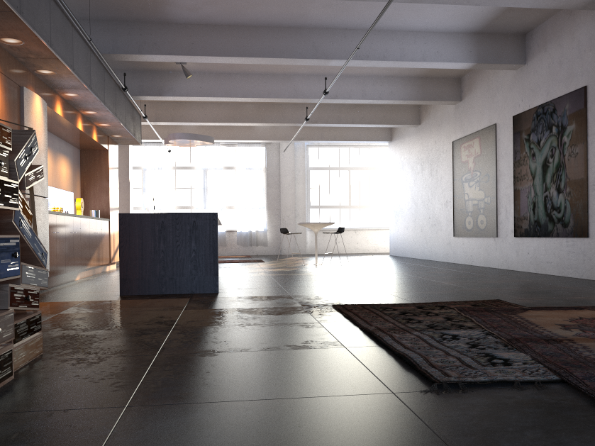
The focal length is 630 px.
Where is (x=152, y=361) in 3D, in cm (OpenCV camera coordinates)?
(-79, 76, 343)

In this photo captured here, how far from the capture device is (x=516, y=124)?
10.8m

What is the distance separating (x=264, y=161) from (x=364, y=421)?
63.9ft

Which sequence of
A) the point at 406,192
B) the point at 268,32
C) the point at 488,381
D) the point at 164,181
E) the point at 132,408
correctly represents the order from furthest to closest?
the point at 164,181 → the point at 406,192 → the point at 268,32 → the point at 488,381 → the point at 132,408

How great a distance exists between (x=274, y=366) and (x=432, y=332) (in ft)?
4.30

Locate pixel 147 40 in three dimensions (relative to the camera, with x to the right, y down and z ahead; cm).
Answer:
(-230, -279, 976)

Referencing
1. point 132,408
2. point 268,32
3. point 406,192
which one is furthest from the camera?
point 406,192

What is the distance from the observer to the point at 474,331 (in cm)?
410

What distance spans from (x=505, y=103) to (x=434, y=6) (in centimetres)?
291

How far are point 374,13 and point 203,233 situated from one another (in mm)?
4398

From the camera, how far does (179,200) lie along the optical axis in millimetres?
21141

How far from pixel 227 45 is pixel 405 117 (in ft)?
24.2

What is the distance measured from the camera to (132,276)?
24.3 feet

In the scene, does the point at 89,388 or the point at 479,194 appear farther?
the point at 479,194

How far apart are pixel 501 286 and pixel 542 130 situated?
3357mm

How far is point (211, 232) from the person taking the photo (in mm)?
7508

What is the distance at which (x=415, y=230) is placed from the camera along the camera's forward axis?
16.6 metres

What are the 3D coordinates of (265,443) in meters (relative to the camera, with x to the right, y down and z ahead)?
(-0.10, 0.72, 2.04)

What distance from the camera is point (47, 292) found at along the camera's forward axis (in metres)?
7.95

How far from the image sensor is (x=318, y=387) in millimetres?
2778

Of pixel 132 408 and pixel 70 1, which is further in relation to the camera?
pixel 70 1

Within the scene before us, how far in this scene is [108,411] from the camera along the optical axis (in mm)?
2466

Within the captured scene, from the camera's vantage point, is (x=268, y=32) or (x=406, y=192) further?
(x=406, y=192)
